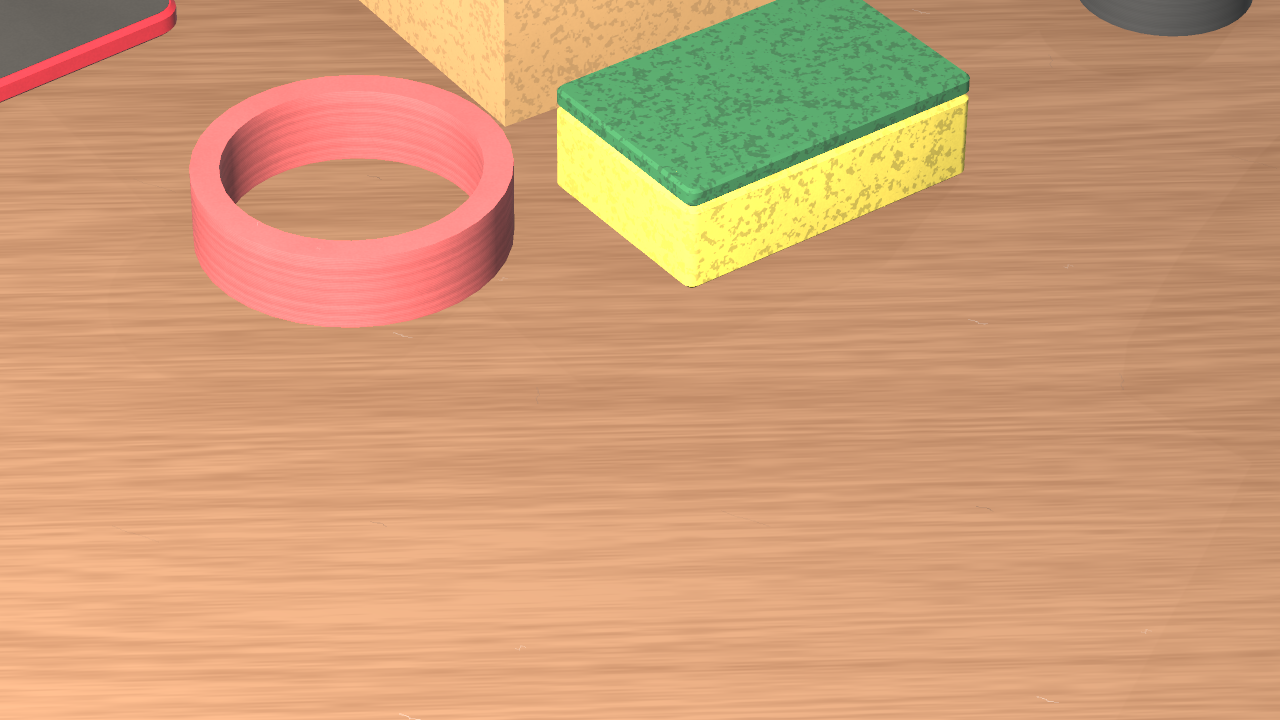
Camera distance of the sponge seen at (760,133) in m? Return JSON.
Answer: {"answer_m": 1.33}
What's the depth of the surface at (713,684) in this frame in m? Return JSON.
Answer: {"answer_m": 1.20}
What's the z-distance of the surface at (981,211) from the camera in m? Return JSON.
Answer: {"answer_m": 1.37}
